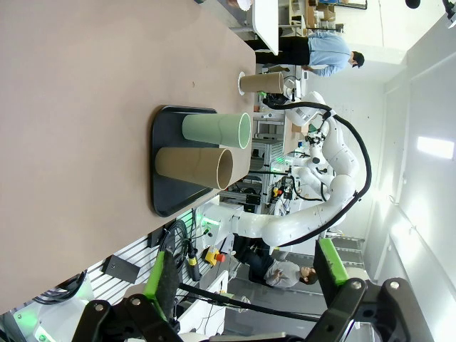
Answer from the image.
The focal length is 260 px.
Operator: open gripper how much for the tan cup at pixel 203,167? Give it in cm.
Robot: I'd estimate 7.2 centimeters.
